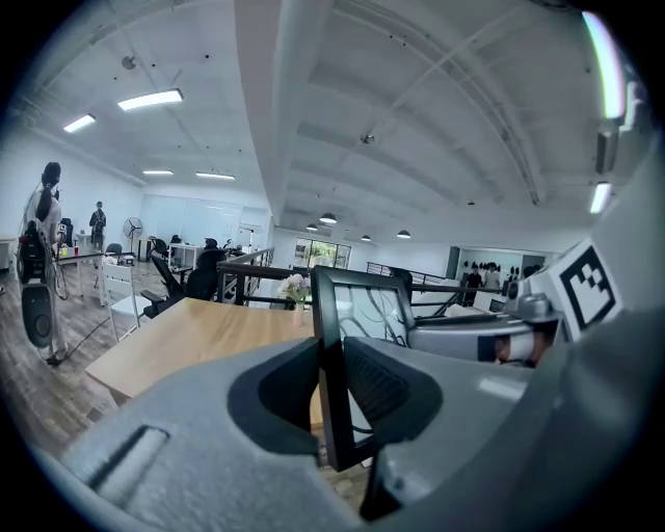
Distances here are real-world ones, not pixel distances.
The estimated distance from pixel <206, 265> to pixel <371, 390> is 1.33 meters.
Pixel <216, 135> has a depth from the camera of 2.67 meters.
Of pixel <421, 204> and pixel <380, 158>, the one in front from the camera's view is pixel <380, 158>.
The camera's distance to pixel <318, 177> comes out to 4.62 meters.
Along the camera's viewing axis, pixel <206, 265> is 0.99 meters out.
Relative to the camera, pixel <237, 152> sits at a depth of 3.49 meters.
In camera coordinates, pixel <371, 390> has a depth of 0.07 meters.
